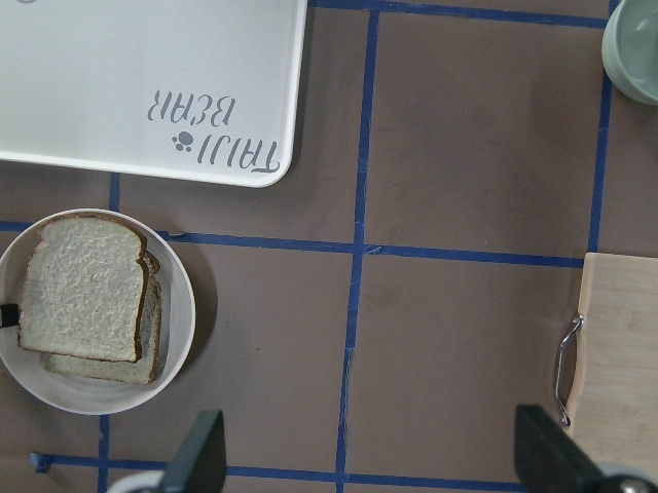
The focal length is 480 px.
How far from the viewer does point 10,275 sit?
0.467m

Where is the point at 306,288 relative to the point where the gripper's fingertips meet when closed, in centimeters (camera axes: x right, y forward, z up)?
(-3.6, 31.8, 1.6)

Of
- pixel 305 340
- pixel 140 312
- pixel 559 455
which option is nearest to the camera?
pixel 559 455

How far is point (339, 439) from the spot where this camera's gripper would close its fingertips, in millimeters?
357

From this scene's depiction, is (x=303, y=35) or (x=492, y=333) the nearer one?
(x=303, y=35)

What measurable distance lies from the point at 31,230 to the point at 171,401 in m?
0.213

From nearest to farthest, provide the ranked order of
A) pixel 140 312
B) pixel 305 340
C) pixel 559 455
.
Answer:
pixel 559 455 < pixel 140 312 < pixel 305 340

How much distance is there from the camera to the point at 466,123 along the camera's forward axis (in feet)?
1.544

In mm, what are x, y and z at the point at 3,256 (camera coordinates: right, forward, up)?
(-313, 454, -9)

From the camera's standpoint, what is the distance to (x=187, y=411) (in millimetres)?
484

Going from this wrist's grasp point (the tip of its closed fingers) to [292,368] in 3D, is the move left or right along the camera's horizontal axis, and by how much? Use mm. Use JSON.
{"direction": "left", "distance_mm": 51}

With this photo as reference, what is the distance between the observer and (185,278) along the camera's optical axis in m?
0.449

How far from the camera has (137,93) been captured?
1.521 ft

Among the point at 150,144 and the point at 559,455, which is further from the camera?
the point at 150,144

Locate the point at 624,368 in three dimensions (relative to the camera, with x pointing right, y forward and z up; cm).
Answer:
(28.9, 47.0, -12.0)

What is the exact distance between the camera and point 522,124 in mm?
471

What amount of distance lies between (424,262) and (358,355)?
115mm

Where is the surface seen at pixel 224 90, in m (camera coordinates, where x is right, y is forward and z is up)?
(-0.103, 0.464, 0.151)

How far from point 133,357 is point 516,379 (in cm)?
37.7

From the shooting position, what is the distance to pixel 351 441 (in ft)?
1.603

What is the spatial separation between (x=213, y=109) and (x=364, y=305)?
244 millimetres

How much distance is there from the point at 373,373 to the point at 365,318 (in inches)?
2.22

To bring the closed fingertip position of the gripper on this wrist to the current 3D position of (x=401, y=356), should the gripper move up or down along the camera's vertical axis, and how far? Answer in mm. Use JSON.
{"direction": "down", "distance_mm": 54}

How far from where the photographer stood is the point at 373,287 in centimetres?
47.9

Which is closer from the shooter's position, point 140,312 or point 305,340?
point 140,312

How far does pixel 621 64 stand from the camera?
42.9 centimetres

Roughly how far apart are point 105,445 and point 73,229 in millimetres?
226
